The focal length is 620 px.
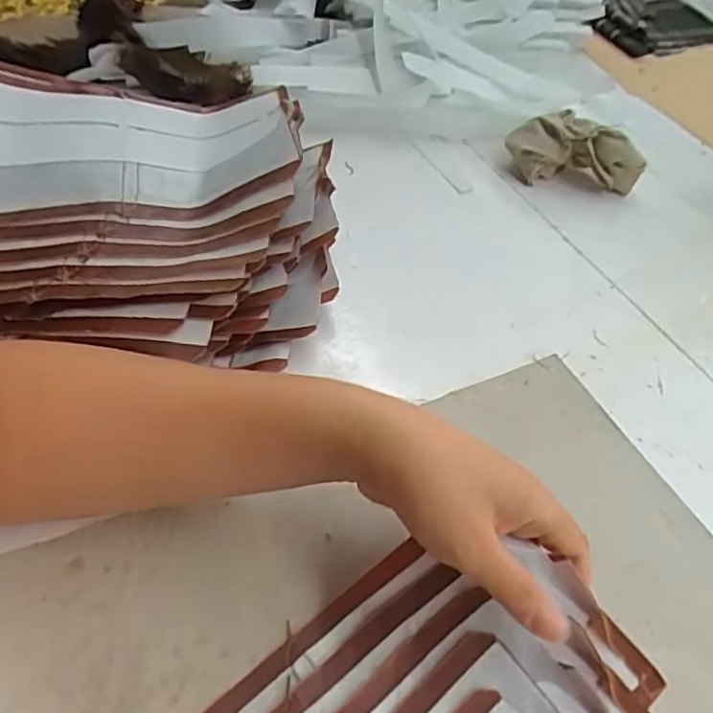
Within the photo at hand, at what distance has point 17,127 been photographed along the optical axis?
379 millimetres

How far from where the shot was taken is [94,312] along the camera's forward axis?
33.9 centimetres

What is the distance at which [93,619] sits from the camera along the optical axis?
0.959 ft

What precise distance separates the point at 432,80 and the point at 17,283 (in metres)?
0.399

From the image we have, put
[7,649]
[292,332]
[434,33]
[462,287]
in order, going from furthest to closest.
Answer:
[434,33]
[462,287]
[292,332]
[7,649]

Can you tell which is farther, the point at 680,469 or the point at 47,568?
the point at 680,469

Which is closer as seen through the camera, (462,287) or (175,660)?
(175,660)

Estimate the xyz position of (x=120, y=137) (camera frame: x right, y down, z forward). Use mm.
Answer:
(-152, -141, 399)

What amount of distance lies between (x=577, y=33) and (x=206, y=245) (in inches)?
19.43

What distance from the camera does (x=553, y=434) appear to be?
367 millimetres

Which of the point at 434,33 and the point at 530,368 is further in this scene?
the point at 434,33

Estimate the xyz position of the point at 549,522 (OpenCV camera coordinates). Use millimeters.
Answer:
(86, 74, 275)

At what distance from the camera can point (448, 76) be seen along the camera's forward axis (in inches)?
22.59

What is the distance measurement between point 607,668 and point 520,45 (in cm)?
55.9

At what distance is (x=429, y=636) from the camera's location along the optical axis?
285 millimetres

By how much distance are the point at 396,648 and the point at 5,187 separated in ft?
1.087

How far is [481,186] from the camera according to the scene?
1.701 feet

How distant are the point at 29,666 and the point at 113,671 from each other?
0.037m

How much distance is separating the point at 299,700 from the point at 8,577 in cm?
15.1

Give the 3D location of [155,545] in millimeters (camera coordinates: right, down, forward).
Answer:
(-104, 98, 321)

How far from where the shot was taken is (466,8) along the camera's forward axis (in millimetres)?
595

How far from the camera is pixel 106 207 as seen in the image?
0.360m

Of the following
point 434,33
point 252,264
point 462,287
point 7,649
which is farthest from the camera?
point 434,33
